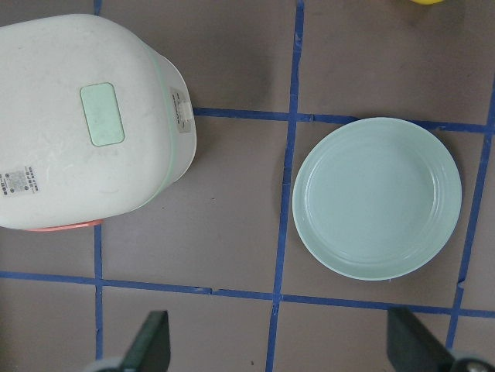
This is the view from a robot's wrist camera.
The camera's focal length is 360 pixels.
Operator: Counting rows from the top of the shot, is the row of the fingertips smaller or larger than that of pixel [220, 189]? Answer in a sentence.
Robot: The row number is larger for the fingertips.
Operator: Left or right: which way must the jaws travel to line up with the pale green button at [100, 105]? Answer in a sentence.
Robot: For alignment with the pale green button at [100, 105], the direction of travel is left.
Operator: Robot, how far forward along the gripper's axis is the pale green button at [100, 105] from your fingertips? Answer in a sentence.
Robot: In the pointing direction, the distance still to close between the jaws and the pale green button at [100, 105] is 120 millimetres.
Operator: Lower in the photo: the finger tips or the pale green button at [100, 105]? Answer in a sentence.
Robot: In the photo, the finger tips appear lower than the pale green button at [100, 105].
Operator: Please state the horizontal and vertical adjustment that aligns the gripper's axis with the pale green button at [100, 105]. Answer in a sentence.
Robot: Aligning the claw with the pale green button at [100, 105] in gripper coordinates takes 124 millimetres to the left and 109 millimetres up.
